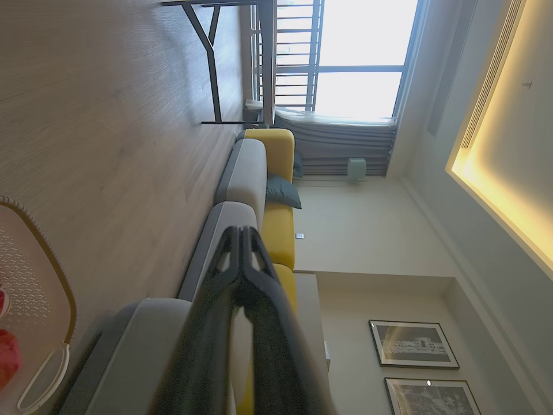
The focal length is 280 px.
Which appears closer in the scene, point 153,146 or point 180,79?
point 153,146

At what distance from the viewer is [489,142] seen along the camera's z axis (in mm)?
2683

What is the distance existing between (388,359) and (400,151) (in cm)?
256.7

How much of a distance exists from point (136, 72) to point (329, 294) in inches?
96.47

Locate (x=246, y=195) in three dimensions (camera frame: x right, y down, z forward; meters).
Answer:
(-0.226, -0.088, 2.062)

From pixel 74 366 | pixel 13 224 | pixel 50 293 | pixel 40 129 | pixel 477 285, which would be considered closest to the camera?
pixel 13 224

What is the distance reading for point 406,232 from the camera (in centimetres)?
315.4

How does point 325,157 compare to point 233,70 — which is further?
point 325,157

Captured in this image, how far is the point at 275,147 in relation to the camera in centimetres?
299.2

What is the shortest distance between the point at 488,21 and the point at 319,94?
1762mm

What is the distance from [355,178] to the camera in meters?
3.83

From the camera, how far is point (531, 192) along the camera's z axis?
2.23m

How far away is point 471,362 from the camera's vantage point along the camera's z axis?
230.5 cm

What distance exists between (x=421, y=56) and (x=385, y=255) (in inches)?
88.22

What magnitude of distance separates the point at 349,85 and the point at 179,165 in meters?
2.97

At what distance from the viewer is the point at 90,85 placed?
69.1 centimetres

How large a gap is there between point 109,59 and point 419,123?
12.096ft

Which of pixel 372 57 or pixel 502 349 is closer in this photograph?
pixel 502 349

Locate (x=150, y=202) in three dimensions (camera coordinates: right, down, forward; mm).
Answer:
(-493, -19, 1061)

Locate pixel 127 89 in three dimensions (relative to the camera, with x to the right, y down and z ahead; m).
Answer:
(-0.489, -0.386, 0.868)

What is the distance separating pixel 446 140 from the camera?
3.24 m

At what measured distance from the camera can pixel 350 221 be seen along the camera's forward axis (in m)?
3.25

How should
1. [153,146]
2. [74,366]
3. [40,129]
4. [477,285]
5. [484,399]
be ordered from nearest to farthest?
[40,129] → [74,366] → [153,146] → [484,399] → [477,285]
